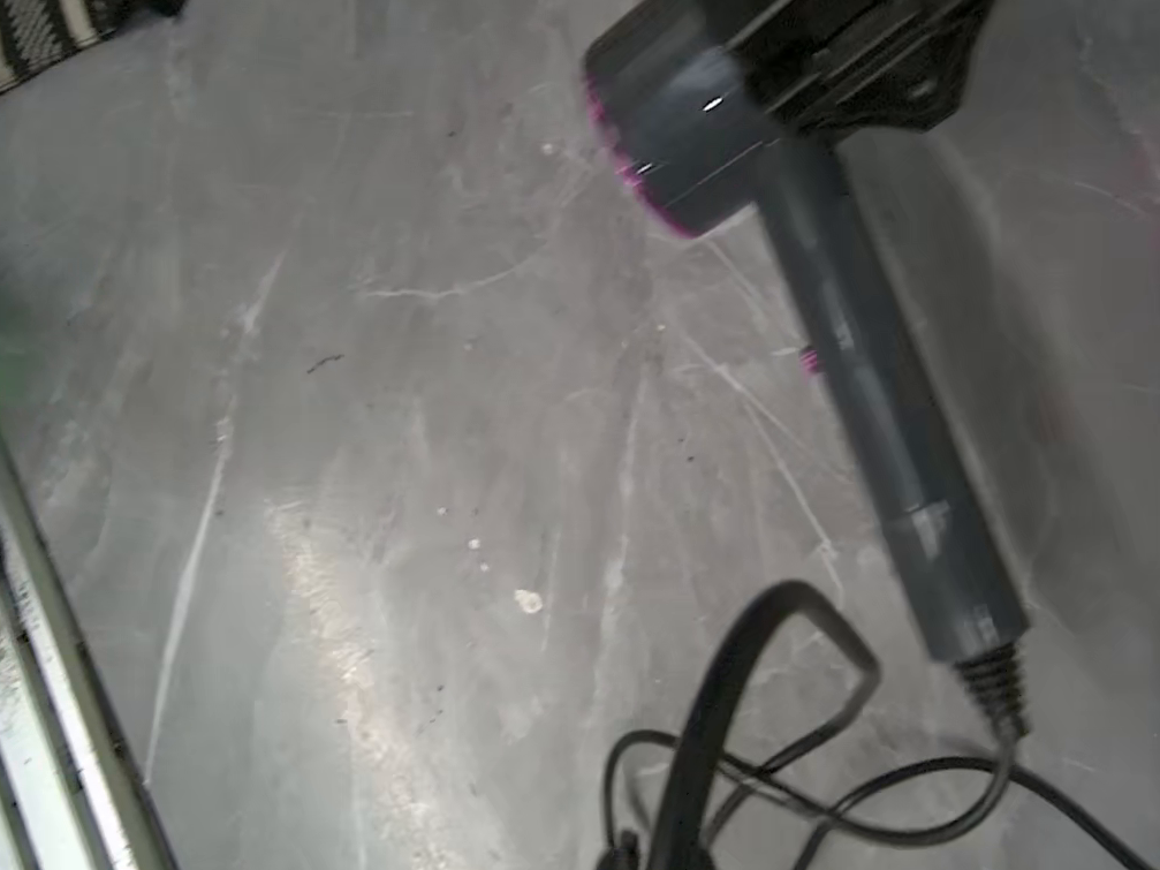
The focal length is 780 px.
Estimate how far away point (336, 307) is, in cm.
39.4
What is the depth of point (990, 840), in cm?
33.0
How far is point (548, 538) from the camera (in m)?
0.365
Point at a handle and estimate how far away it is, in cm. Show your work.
Location: (960, 592)
Endpoints: (839, 414), (929, 379)
Span in the image = sqrt((929 - 839)^2 + (414 - 379)^2) = 97 px
True span ≈ 2.8 cm
Depth = focal length * true span / span in the image = 780 * 2.8 / 97 = 22.5 cm
